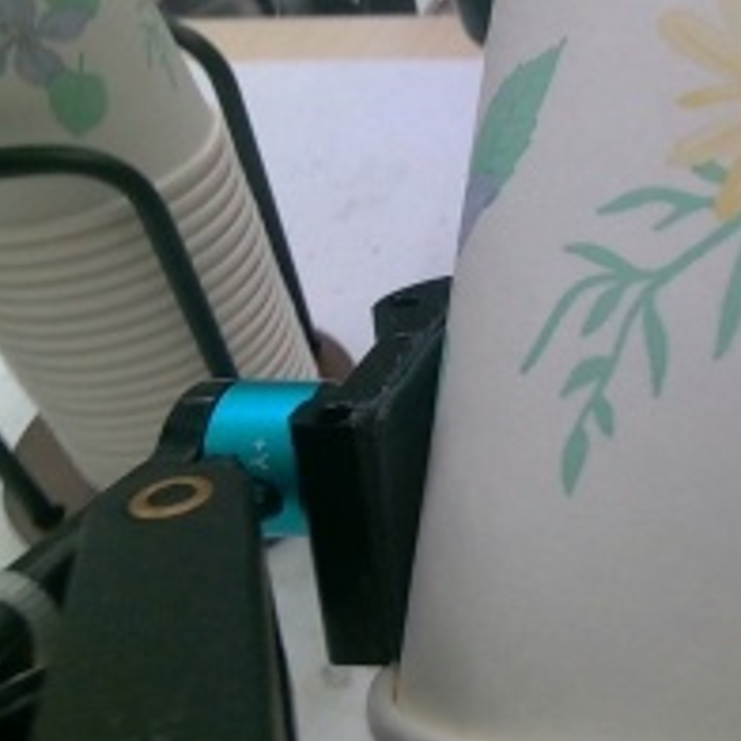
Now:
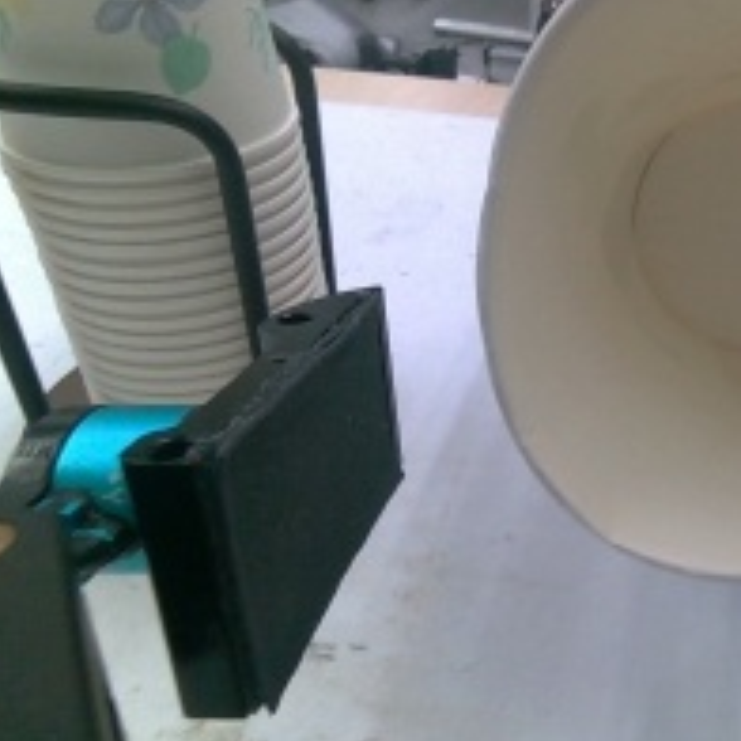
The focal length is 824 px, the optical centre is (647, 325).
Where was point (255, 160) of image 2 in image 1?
[180, 190]
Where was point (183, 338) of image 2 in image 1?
[142, 383]
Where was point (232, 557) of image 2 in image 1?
on the gripper
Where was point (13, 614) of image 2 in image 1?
on the gripper
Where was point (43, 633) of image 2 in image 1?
on the gripper
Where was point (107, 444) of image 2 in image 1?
on the gripper
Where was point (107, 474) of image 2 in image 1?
on the gripper
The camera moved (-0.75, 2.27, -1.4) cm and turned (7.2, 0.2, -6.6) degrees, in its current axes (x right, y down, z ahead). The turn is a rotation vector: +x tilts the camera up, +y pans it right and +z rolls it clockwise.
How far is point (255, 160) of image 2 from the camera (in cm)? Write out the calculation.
Match in image 1: (180, 190)
Lens distortion: small
With the camera's turn undone = (180, 190) rotated by (-7.2, -0.2, 6.6) degrees = (196, 242)
Shift in y = 242 − 160 = 82 px
Pixels from centre = 242 − 325 = -83 px
Depth = (focal length × move down − pixels from centre × move ahead) ÷ shift = (824 × 2.27 − (-83) × (-1.4)) ÷ 82 = (1870.48 − 116.2) ÷ 82 = 1754.28 ÷ 82 = 21.4 cm
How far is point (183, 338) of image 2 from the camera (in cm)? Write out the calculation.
Match in image 1: (142, 383)
Lens distortion: small
With the camera's turn undone = (142, 383) rotated by (-7.2, -0.2, 6.6) degrees = (122, 429)
Shift in y = 429 − 338 = 91 px
Pixels from centre = 429 − 325 = 104 px
Depth = (focal length × move down − pixels from centre × move ahead) ÷ shift = (824 × 2.27 − 104 × (-1.4)) ÷ 91 = (1870.48 − (-145.6)) ÷ 91 = 2016.08 ÷ 91 = 22.2 cm
